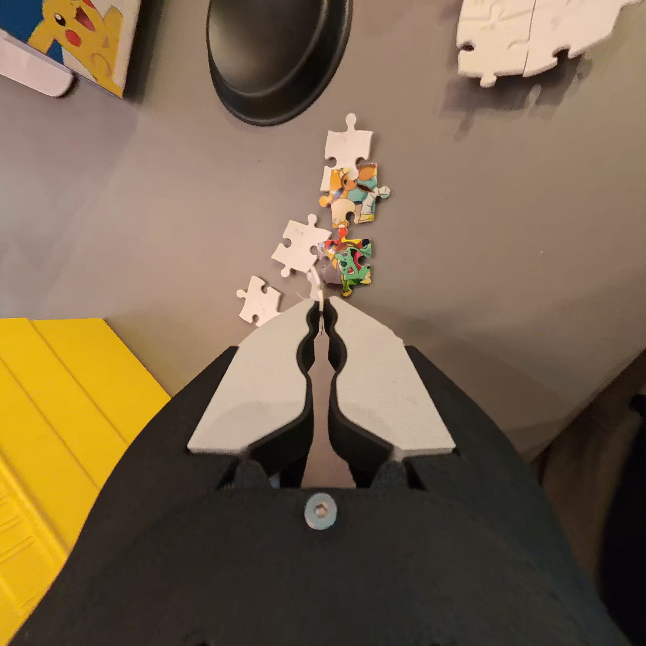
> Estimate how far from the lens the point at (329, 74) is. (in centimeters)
14.4
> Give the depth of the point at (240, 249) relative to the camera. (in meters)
0.183
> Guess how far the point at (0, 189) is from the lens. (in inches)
10.9
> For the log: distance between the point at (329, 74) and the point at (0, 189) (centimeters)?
35.8
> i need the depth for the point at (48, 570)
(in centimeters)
24.2
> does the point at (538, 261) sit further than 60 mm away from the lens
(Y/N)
Y
